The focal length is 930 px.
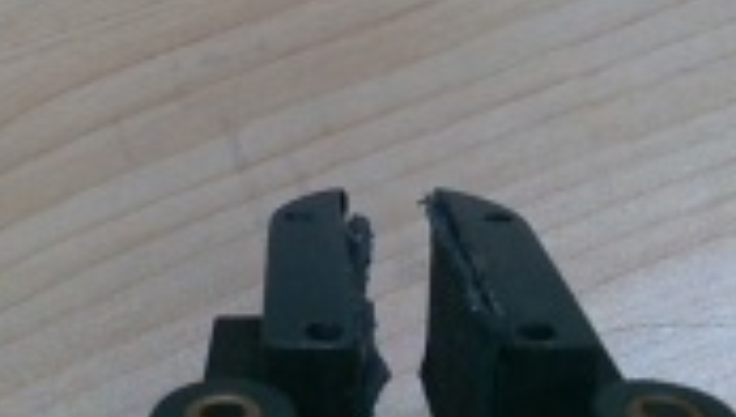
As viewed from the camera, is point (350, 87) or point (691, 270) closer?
point (691, 270)

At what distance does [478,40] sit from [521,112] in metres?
0.018

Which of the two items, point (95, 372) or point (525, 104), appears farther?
point (525, 104)

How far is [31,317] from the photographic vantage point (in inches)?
5.95

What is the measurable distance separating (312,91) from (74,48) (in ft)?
0.162

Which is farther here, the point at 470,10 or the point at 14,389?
the point at 470,10

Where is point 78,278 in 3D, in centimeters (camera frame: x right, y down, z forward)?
(-4.9, 1.2, 15.4)

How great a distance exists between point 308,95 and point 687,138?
0.066m

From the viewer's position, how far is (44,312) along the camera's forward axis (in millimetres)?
151

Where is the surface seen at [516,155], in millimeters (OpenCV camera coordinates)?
(25, -9, 161)

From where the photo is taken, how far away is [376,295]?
14.7 centimetres

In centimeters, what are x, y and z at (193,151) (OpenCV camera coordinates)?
(-3.2, -1.0, 16.5)

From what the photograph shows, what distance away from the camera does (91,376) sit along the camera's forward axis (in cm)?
14.5

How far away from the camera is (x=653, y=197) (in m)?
0.155

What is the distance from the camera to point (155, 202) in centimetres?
16.0

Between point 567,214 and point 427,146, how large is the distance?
27 millimetres

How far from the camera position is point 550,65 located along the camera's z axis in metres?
0.169

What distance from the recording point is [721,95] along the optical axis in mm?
164

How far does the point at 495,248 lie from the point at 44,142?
10.6 centimetres

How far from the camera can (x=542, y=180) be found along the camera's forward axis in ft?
0.518
